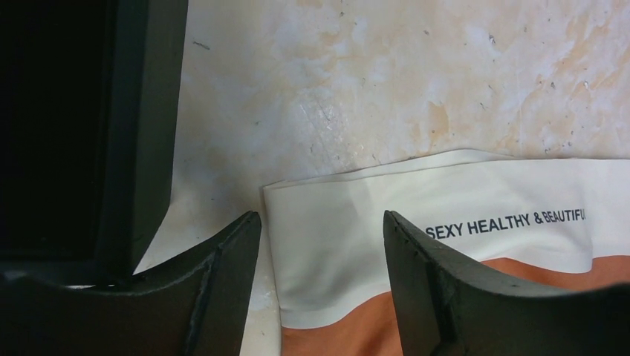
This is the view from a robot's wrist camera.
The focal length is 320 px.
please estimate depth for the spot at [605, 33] roughly 20.9 cm
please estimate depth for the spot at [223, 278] roughly 9.4 cm
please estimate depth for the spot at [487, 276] roughly 8.0 cm
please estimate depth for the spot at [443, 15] roughly 17.0 cm
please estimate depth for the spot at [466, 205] roughly 19.3 cm
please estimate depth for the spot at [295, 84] roughly 15.1 cm
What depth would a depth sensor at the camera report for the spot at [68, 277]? roughly 6.7 cm
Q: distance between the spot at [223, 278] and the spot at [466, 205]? roughly 15.3 cm
